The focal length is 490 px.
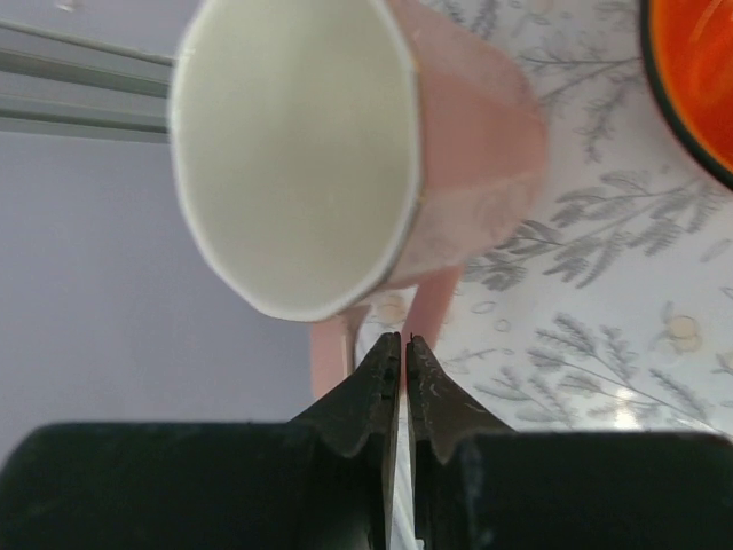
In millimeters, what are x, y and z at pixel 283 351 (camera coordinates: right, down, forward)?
(-48, 45, 295)

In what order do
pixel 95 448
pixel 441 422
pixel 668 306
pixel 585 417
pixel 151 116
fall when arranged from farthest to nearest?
pixel 151 116, pixel 585 417, pixel 668 306, pixel 441 422, pixel 95 448

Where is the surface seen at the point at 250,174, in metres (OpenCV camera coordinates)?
(-0.033, -0.029, 0.145)

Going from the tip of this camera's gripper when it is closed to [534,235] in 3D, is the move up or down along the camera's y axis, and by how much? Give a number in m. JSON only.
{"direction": "up", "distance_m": 0.036}

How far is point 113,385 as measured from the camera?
0.722 ft

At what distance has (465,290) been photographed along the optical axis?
21.7 centimetres

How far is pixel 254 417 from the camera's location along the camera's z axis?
26.7 cm

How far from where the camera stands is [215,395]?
254 mm

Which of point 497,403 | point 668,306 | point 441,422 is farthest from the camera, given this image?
point 497,403

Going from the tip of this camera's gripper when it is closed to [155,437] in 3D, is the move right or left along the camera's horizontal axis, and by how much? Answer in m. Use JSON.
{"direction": "left", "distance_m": 0.025}

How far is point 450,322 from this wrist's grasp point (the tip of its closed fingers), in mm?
81

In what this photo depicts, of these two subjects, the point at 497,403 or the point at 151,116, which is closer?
the point at 497,403

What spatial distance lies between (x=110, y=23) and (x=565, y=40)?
19.0 cm

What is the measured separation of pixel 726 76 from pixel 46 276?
10.45 inches

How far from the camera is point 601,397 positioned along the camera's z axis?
19.0 centimetres

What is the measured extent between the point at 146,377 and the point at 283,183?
0.136m

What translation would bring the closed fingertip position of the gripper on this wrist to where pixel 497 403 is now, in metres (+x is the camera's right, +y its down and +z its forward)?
(0.048, 0.038, 0.068)

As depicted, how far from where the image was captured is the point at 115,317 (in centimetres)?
23.0

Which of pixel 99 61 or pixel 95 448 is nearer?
pixel 95 448

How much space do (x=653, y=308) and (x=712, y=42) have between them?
0.299ft

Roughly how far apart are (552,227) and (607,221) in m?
0.021

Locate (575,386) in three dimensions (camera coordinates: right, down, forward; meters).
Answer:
(0.086, 0.046, 0.196)

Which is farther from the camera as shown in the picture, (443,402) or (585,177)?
(585,177)

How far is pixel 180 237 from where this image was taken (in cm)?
26.8

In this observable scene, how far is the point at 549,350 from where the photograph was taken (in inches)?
7.86

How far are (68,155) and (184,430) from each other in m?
0.246

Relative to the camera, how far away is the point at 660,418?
0.585 feet
